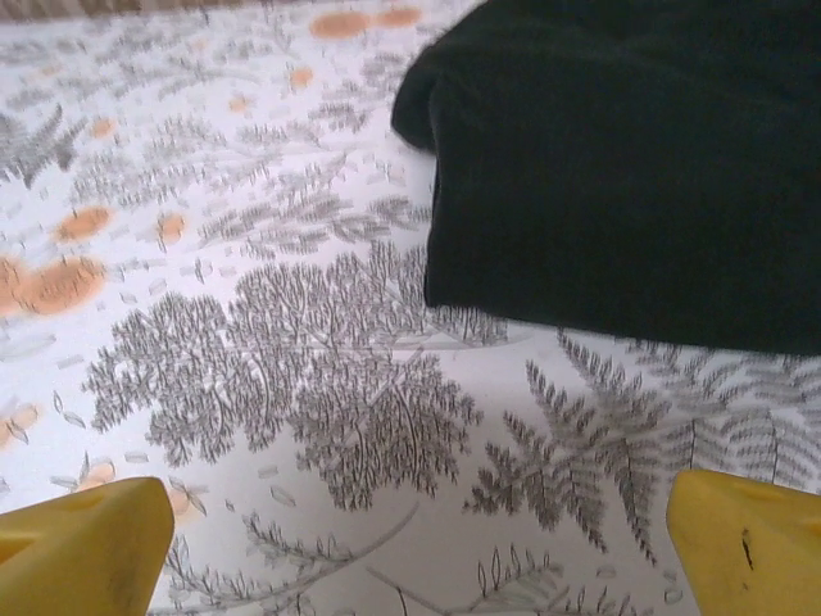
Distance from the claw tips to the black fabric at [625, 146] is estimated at 4.8 in.
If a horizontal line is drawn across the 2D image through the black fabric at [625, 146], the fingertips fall below it.
